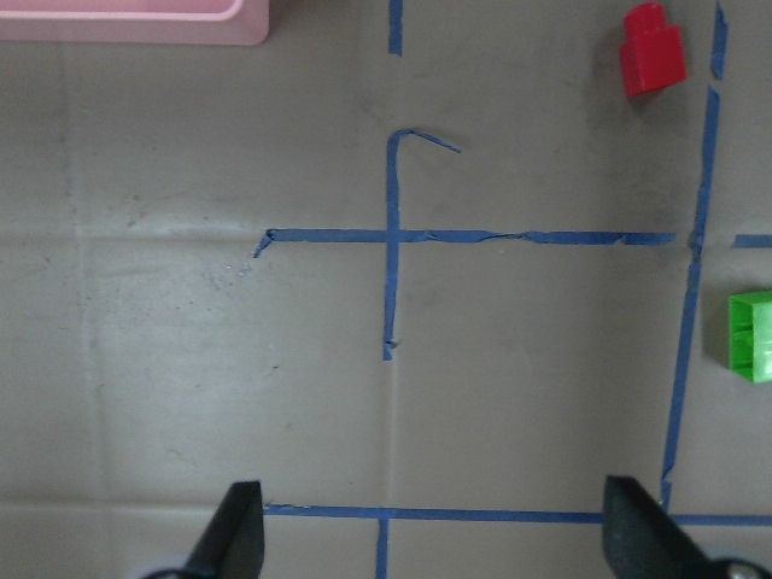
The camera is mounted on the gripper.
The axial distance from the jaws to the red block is 24 centimeters.
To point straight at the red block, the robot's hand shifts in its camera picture up.
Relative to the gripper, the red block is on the right.
